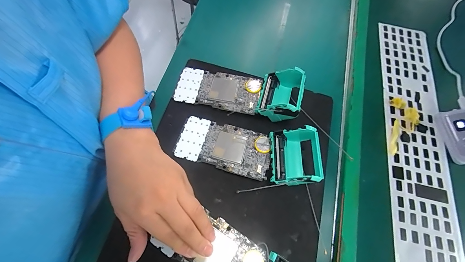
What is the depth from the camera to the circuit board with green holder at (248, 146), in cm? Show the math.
Edge pixels: (174, 148), (322, 160)
True span across the line of sight ≈ 19.4 cm
Apparent span = √((322 − 174)² + (160 − 148)²) = 148 px
Focal length ≈ 220 px
Depth = focal length × true span / apparent span = 220 × 19.4 / 148 = 28.8 cm
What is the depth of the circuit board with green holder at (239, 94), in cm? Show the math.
Edge pixels: (173, 93), (303, 93)
True span across the line of sight ≈ 18.9 cm
Apparent span = 303 − 173 = 130 px
Depth = focal length × true span / apparent span = 220 × 18.9 / 130 = 32.0 cm
